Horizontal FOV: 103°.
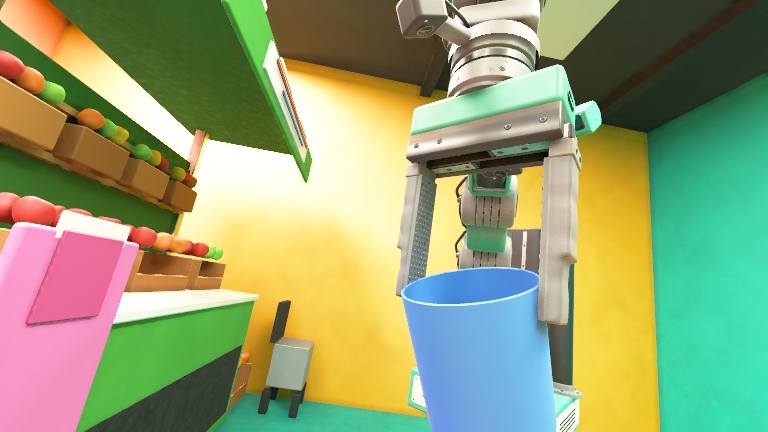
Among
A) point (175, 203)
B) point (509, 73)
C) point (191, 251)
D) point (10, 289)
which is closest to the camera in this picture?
point (509, 73)

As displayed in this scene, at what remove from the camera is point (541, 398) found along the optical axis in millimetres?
170

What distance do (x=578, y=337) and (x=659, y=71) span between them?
2419 millimetres

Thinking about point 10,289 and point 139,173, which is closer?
point 10,289

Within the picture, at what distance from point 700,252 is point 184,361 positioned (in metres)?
3.995

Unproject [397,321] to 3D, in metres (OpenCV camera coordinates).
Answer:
(0.123, 0.962, 2.801)

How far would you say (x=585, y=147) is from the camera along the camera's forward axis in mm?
3402

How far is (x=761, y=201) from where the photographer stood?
7.859 ft

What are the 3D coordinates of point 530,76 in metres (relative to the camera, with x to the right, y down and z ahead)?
(0.094, -0.090, 0.198)

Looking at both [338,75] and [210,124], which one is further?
[338,75]

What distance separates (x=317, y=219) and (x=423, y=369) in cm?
281.8

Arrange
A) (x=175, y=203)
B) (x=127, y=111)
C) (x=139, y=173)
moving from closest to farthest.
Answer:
(x=139, y=173) < (x=175, y=203) < (x=127, y=111)

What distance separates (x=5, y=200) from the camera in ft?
2.913

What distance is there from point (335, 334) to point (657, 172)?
3.748 m

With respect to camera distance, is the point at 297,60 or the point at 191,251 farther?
the point at 297,60

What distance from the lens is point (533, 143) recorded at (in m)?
0.196

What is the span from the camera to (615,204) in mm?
3287

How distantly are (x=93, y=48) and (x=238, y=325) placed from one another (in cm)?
326.6

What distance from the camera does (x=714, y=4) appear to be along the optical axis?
207.4 cm

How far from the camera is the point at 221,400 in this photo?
6.299 ft

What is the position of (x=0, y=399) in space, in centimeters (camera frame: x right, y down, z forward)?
(-75.3, 36.0, 60.3)

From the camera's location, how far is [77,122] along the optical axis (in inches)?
55.54

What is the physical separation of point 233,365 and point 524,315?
2.339 meters
